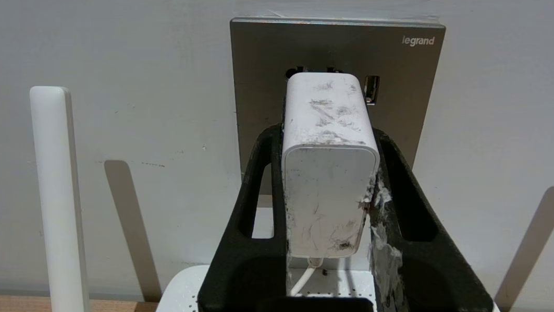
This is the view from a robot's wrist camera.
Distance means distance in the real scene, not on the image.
The distance from the point at (272, 104) to the point at (359, 44) is 5 cm.
The point at (491, 131) has a depth from the camera of 17 cm.
From the lens, the point at (132, 297) is about 25 cm away.
The camera is separated from the point at (518, 30) by 14 cm.
In this image, the depth of the point at (359, 44) is roughly 14 cm.
